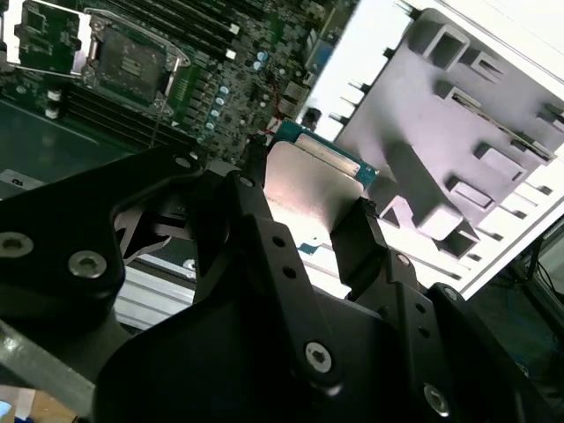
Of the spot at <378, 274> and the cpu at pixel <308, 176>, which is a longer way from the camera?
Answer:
The cpu at pixel <308, 176>.
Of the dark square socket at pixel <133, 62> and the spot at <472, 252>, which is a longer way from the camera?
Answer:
The spot at <472, 252>.
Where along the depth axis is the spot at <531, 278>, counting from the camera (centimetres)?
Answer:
114.5cm.
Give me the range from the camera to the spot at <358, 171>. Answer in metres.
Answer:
0.142m.
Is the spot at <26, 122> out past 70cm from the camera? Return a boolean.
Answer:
False
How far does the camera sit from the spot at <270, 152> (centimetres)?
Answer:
13.6cm.
